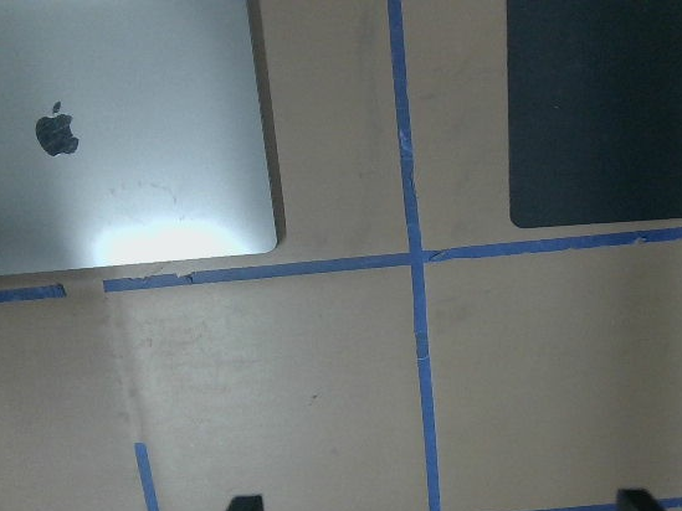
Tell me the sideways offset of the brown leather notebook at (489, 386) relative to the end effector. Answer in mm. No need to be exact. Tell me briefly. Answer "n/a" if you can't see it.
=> n/a
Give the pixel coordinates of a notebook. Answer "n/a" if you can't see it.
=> (117, 123)
